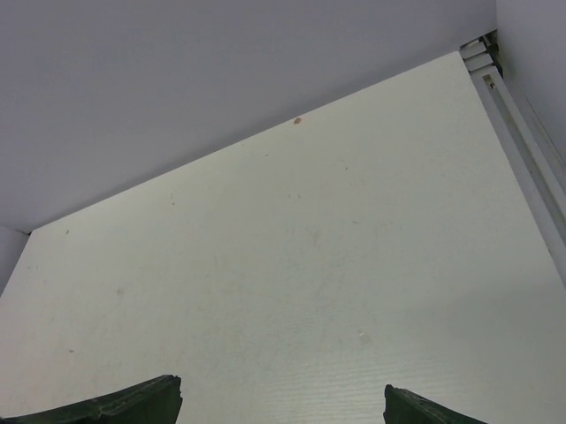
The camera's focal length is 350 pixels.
Q: From this vantage point, how far off is the spot at (389, 353) in m? Leave out the unit.
A: 0.325
Q: How much distance separates the camera from the spot at (95, 104) in m? Leave out the unit.
A: 0.502
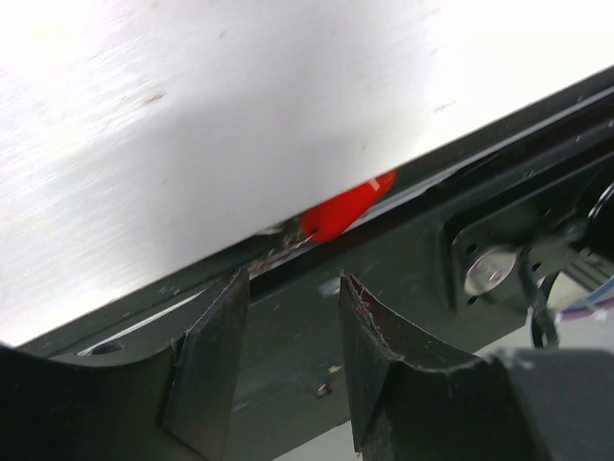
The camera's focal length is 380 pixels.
Q: From this vantage point, how far off is the spot at (474, 310) in m? Leave out the unit.
A: 0.208
Q: How much distance separates the camera from the spot at (87, 289) in m? Leave out the unit.
A: 0.127
